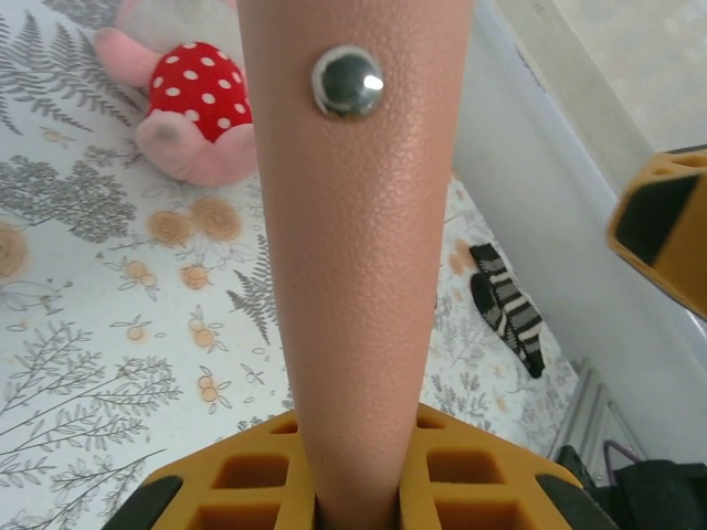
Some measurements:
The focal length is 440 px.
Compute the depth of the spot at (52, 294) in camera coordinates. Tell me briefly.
The spot at (52, 294) appears at a camera distance of 9.4 inches.

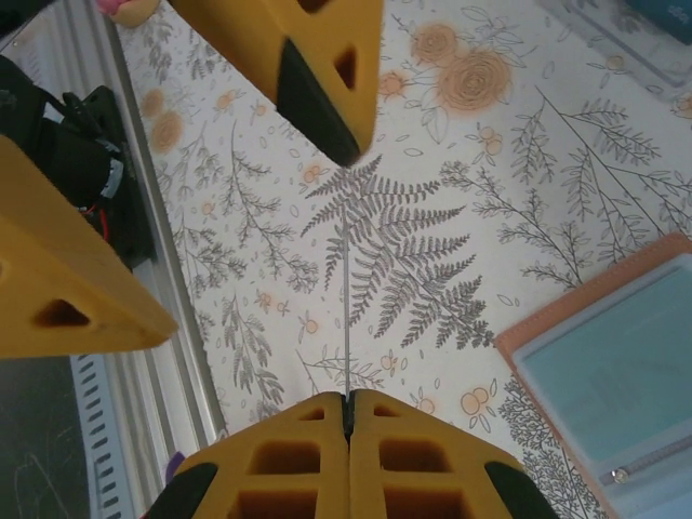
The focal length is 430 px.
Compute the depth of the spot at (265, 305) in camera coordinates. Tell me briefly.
The spot at (265, 305) appears at a camera distance of 11.8 inches.

